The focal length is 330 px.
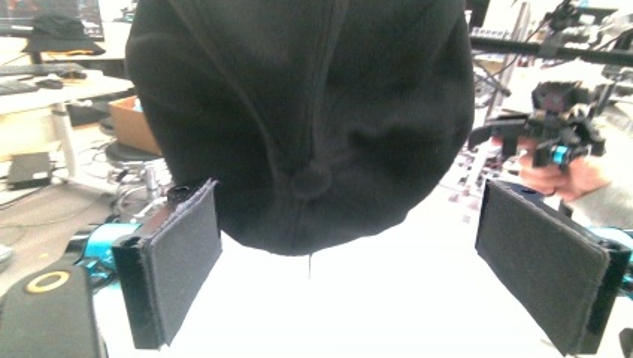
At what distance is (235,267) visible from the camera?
0.49m

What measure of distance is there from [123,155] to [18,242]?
605mm

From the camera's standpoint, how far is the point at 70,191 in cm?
177.7

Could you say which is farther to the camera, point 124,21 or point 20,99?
point 124,21

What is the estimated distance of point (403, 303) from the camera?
0.46 metres

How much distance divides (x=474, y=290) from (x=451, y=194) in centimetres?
184.7

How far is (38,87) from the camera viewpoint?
126.7cm

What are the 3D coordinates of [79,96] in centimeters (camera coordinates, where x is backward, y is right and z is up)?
(-132.3, -97.5, 34.2)

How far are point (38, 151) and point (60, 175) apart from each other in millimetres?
390

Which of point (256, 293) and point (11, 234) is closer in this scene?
point (256, 293)

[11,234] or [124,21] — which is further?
[124,21]

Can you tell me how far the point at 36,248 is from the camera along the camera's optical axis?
136.6 centimetres

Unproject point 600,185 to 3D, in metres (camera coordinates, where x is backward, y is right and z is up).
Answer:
(-0.416, 0.368, -0.009)

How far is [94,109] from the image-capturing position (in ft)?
7.77

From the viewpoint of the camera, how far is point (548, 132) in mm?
401

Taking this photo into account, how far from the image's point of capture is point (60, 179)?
1.84m

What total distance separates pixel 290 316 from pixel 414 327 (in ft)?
0.54
